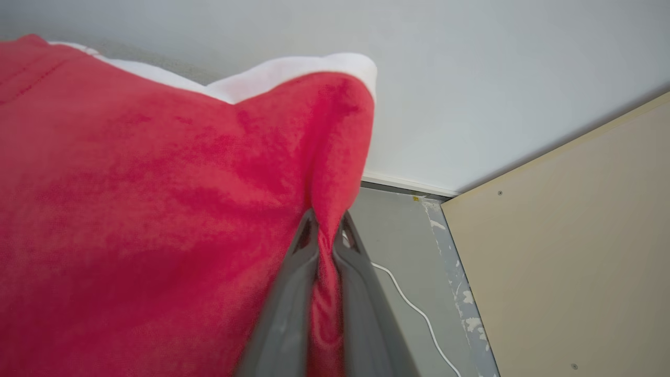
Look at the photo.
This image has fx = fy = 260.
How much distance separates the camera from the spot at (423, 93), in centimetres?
43.2
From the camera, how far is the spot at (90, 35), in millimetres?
277
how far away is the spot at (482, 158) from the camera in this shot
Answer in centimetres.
63.4
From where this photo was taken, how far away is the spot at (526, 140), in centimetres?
59.5
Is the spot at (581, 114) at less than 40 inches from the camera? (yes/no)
yes
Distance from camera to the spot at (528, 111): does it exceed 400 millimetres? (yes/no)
yes
